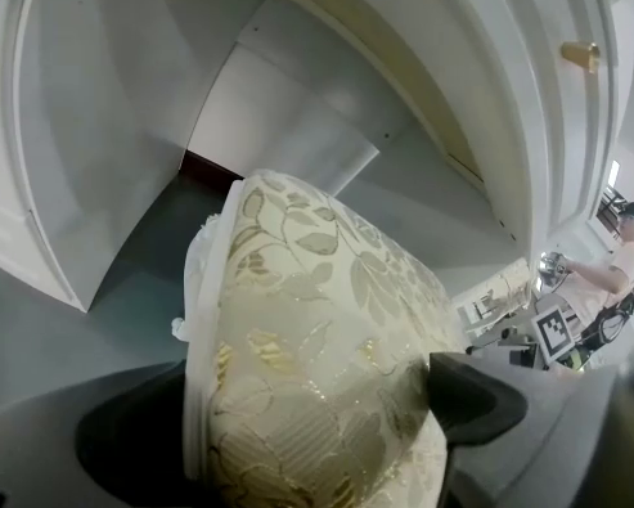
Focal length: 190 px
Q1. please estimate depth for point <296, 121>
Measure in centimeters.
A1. 74.0cm

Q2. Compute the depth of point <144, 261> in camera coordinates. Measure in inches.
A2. 15.1in

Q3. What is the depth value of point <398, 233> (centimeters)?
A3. 51.1cm

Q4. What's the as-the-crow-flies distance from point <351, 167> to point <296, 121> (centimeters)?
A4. 30.7cm

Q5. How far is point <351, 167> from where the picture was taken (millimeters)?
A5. 821mm

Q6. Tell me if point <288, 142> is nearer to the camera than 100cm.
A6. Yes

